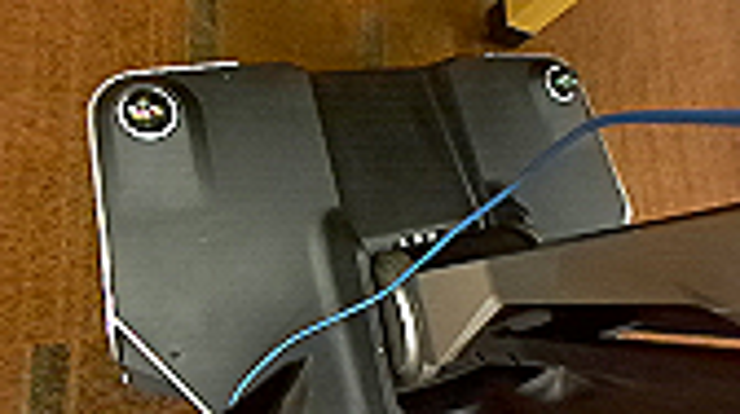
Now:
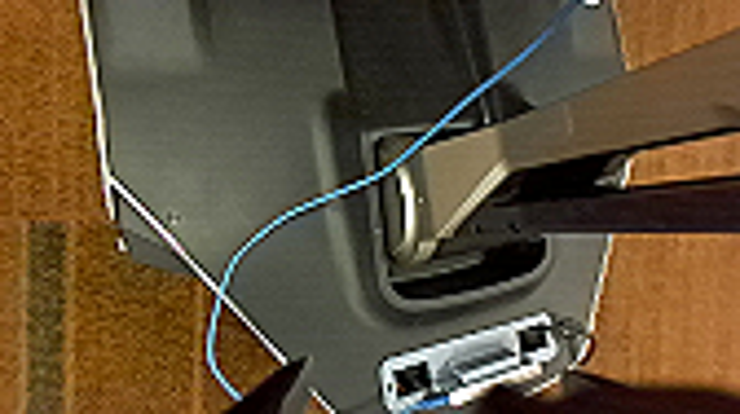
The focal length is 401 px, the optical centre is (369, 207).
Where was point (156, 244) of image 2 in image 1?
[159, 381]
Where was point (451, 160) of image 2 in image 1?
[445, 287]
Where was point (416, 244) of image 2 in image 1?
[420, 365]
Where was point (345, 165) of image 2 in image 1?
[344, 282]
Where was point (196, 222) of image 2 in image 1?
[196, 357]
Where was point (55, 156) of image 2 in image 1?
[62, 275]
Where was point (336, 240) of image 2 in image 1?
[339, 361]
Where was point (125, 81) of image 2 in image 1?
[130, 222]
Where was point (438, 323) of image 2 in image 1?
out of view
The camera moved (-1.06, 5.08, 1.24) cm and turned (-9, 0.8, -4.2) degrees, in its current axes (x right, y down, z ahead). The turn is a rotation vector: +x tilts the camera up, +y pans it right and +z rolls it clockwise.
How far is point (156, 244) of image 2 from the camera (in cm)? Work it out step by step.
In image 1: (159, 381)
Lens distortion: small
Without the rotation = (159, 381) rotated by (9, -0.8, 4.2) degrees = (153, 296)
Parallax in y = 296 - 244 = 52 px
Pixels from centre = 296 - 207 = 89 px
Depth = (focal length * move down - pixels from centre * move ahead) / parallax = (401 * 5.08 - 89 * 1.24) / 52 = (2037.08 - 110.36) / 52 = 1926.72 / 52 = 37.1 cm
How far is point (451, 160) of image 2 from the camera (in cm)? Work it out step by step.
In image 1: (445, 287)
Lens distortion: small
Without the rotation = (445, 287) rotated by (9, -0.8, 4.2) degrees = (434, 228)
Parallax in y = 228 - 160 = 68 px
Pixels from centre = 228 - 207 = 21 px
Depth = (focal length * move down - pixels from centre * move ahead) / parallax = (401 * 5.08 - 21 * 1.24) / 68 = (2037.08 - 26.04) / 68 = 2011.04 / 68 = 29.6 cm
